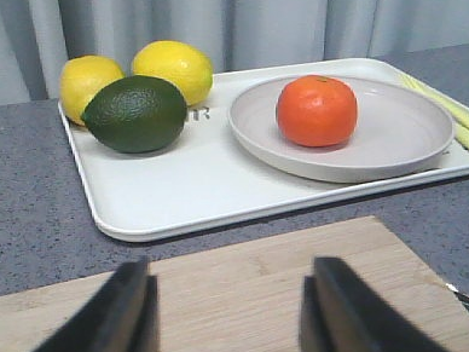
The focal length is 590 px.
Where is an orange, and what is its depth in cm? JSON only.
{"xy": [317, 109], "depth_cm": 48.6}
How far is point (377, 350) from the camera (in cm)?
8.2
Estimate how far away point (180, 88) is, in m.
0.56
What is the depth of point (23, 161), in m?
0.50
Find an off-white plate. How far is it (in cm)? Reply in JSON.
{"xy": [403, 133], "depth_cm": 55.6}
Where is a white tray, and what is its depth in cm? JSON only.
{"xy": [201, 184], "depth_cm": 46.7}
